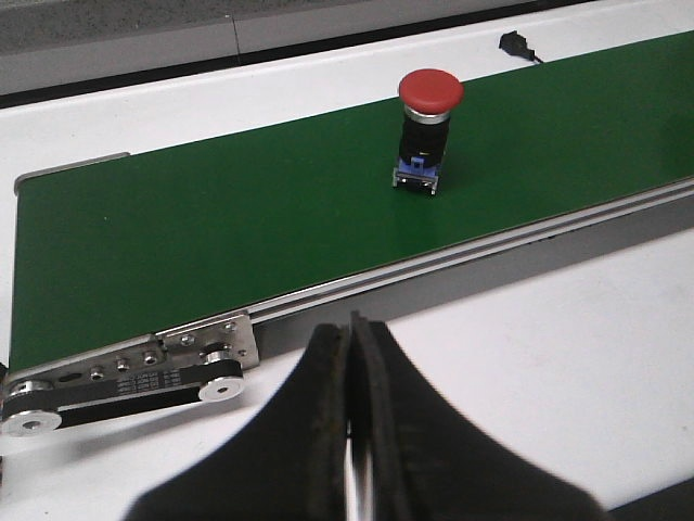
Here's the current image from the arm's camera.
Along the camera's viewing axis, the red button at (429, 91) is 29.7 cm out.
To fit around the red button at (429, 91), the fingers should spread 3.5 cm.
